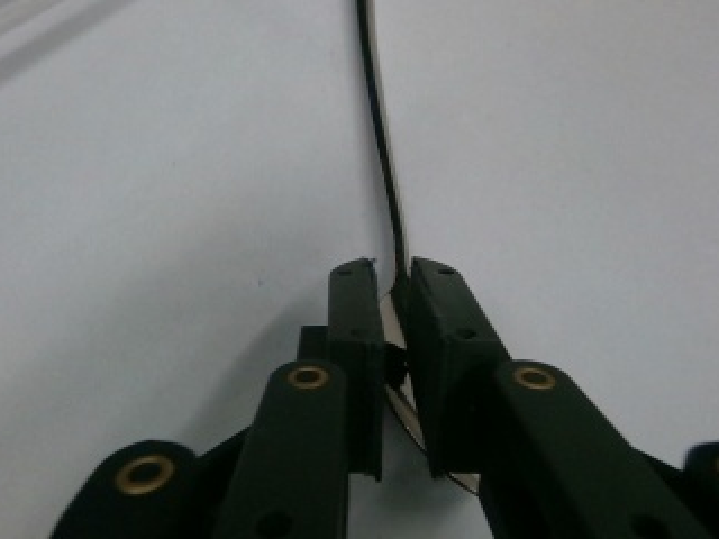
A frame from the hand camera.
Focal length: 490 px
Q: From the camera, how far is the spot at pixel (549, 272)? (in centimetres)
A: Approximately 13.3 cm
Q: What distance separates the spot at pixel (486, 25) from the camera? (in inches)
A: Approximately 6.8 in
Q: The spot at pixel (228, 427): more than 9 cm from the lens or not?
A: Yes
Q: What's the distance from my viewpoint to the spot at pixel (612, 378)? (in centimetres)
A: Approximately 12.2 cm
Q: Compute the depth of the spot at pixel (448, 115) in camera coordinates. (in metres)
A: Approximately 0.154 m
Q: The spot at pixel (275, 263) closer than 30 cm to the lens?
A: Yes
